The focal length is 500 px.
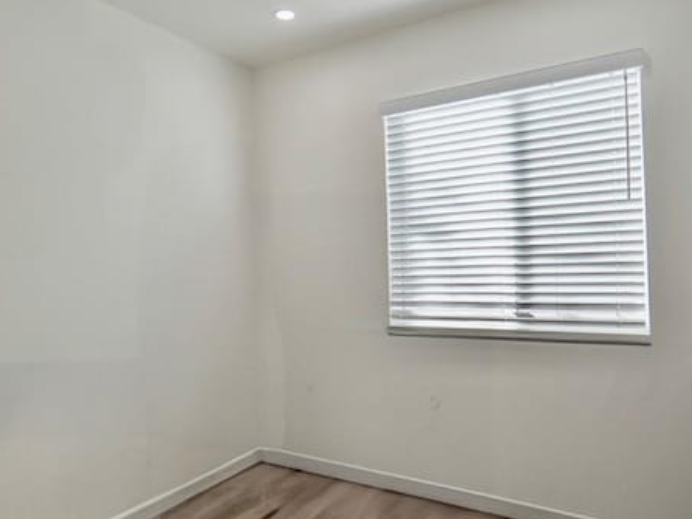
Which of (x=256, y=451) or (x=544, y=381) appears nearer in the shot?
(x=544, y=381)

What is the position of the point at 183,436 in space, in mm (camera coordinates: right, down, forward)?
(-947, 1027, 2865)

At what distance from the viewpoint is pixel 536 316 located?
8.46 ft

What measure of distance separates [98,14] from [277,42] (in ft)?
3.36

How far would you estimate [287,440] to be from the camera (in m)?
3.35

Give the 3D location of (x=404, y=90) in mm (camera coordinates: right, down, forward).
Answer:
(333, -970, 2939)

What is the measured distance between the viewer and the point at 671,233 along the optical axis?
90.0 inches

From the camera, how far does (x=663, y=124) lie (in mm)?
2304

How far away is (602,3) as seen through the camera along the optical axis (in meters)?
2.43

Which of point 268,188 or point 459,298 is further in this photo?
point 268,188

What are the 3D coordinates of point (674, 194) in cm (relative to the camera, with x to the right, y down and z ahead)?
(142, -28, 228)

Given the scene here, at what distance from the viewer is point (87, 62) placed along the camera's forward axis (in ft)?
7.93

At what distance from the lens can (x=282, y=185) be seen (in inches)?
132

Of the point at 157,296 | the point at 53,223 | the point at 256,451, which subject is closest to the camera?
the point at 53,223

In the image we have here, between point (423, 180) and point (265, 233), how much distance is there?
1.16 meters

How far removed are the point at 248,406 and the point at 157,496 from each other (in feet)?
2.75

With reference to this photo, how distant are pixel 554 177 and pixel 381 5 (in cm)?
126

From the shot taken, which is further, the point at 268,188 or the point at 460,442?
the point at 268,188

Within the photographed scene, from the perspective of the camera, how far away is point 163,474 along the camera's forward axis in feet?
8.95

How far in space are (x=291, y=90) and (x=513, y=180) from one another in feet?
5.14

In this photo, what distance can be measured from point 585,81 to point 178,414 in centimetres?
274

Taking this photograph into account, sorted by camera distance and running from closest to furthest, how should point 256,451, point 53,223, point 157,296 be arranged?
1. point 53,223
2. point 157,296
3. point 256,451

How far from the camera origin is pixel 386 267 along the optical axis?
119 inches
